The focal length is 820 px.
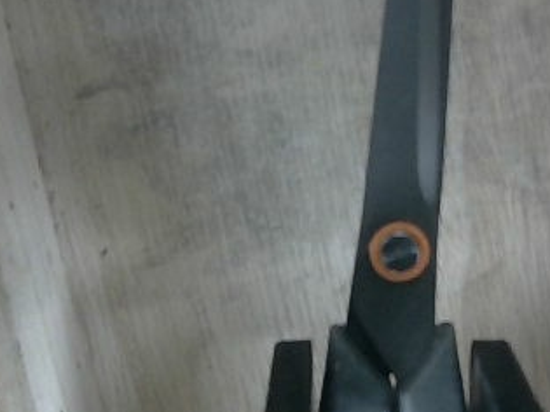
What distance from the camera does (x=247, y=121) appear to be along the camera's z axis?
0.695ft

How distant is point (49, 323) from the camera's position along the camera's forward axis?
0.207m

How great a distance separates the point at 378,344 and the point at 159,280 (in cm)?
9.1

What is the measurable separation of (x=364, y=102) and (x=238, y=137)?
0.034 meters

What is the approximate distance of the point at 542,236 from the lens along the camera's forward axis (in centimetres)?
21.3

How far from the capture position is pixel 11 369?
7.44 inches

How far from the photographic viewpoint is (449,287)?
21.7cm

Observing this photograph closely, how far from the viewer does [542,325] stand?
218 mm

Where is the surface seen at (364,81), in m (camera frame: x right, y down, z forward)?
(0.023, -0.032, 0.208)

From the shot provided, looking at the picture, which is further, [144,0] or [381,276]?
[144,0]

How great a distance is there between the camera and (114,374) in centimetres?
22.7

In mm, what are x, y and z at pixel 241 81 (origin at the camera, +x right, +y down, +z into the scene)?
(-8, -32, 210)

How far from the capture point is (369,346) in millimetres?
145

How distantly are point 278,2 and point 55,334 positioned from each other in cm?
10.1

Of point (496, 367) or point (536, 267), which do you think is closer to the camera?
point (496, 367)

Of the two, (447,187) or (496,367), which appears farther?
(447,187)

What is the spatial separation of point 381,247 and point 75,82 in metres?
0.106

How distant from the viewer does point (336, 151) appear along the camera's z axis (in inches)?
8.33

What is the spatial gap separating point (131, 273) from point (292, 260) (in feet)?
0.141

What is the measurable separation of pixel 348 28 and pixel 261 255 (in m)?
0.064

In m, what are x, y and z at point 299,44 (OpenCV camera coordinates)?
(0.006, -0.041, 0.207)
